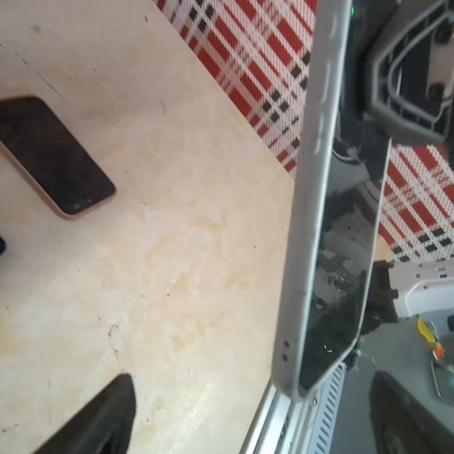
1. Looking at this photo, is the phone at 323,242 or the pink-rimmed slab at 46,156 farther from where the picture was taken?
the pink-rimmed slab
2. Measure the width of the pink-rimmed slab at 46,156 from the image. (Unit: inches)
~3.0 inches
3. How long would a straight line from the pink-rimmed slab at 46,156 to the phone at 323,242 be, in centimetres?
~36.2 centimetres
